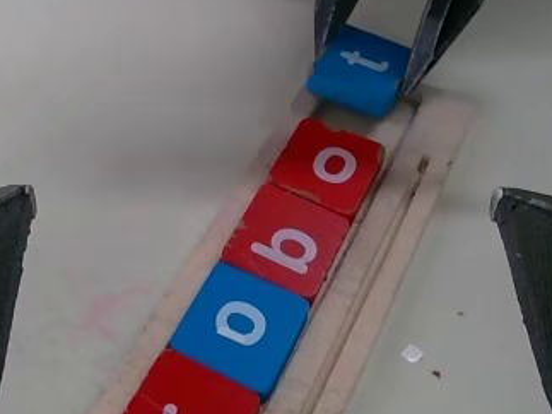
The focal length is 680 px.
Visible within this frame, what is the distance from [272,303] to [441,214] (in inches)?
2.50

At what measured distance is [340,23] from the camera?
24.1cm

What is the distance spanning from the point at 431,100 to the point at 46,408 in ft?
0.533

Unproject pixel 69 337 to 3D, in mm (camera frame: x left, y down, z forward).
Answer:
(58, 37, 185)

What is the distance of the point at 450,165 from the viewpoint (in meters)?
0.228

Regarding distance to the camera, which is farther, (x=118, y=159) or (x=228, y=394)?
(x=118, y=159)

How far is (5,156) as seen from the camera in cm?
21.8

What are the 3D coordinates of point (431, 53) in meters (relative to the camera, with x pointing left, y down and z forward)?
(-0.051, -0.051, 0.224)

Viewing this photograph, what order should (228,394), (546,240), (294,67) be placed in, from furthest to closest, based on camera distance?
(294,67)
(228,394)
(546,240)

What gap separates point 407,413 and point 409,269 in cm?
4.3

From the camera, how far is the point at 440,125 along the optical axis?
0.777ft

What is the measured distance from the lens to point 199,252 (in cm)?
20.3

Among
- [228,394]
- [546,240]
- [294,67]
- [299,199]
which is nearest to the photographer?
[546,240]

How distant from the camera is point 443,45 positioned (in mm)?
222

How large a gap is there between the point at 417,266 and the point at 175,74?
0.360ft

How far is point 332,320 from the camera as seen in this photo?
194mm

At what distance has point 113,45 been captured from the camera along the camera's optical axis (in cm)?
25.0

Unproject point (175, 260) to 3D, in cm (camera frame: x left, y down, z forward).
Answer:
(3.1, 1.6, 20.2)

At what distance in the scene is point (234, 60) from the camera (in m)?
0.249

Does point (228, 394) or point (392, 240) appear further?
point (392, 240)

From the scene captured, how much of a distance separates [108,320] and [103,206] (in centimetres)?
4.0

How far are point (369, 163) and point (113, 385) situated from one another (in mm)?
103

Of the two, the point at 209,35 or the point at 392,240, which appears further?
the point at 209,35
